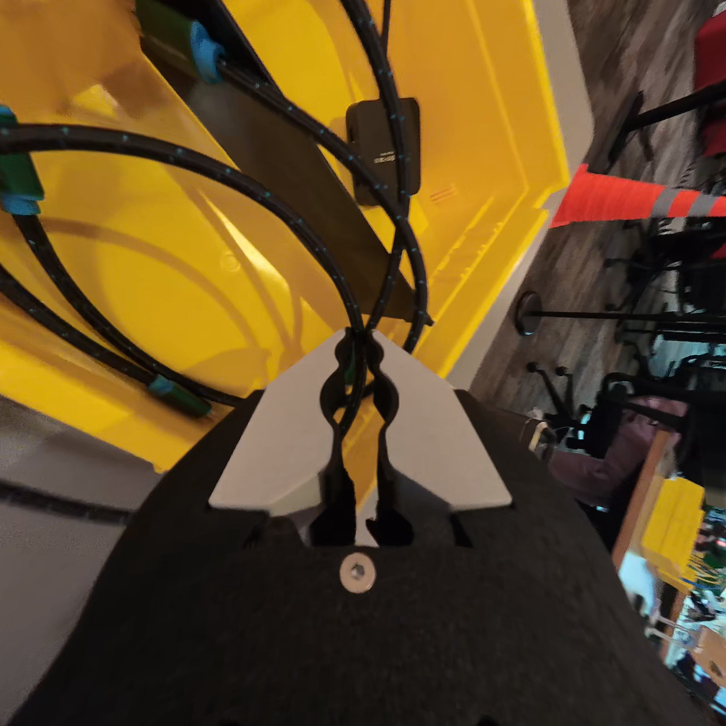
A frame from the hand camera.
Which one is closer up, pixel (361, 270) or pixel (705, 208)? Reply in plain English. The closer one is pixel (361, 270).
I'd like the distance from the camera to pixel (356, 466). Answer in cm. Reply in plain English. Roughly 16.1cm from the viewpoint.
What's the distance between pixel (463, 136) and pixel (387, 109)? Answer in cm. Reply in plain English. The distance is about 14.1cm.
How much larger is the depth of pixel (572, 209) than that of pixel (442, 304)? Answer in cm. Reply in plain English. 131.7cm farther.
Need depth of pixel (387, 109) from the camera. Answer in cm. Reply in plain English. Depth: 11.6cm.
how far away is pixel (463, 136) from the camera in this shot
Answer in cm. Reply in plain English. Around 22.1cm.
